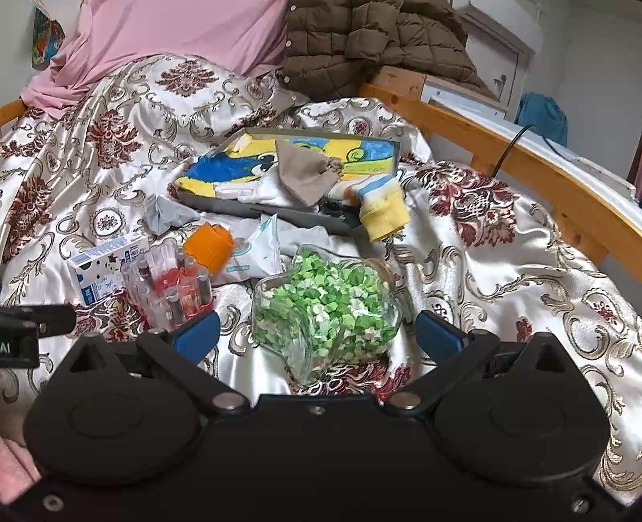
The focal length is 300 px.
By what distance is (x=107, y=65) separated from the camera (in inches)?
24.37

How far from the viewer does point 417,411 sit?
0.189 feet

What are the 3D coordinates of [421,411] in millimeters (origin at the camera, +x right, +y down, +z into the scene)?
(20, 31, 58)

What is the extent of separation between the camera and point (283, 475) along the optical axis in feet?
0.14

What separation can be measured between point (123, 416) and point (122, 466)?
1.4 cm

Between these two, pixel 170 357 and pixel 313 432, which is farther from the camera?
pixel 170 357

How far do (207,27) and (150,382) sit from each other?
1225mm

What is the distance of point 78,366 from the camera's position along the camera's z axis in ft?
0.22

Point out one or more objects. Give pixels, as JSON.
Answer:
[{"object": "wooden bed rail", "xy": [521, 160]}]

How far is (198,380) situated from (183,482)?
0.03 m

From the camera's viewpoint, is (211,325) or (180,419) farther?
(211,325)

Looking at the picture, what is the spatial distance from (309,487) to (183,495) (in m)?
0.02

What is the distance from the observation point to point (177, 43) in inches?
29.59

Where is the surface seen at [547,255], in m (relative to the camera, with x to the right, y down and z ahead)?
(0.268, -0.016, 0.295)

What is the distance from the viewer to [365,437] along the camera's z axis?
5.1cm

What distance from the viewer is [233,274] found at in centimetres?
32.7

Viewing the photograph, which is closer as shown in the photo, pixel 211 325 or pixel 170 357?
pixel 170 357

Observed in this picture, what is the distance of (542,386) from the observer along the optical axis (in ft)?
0.19
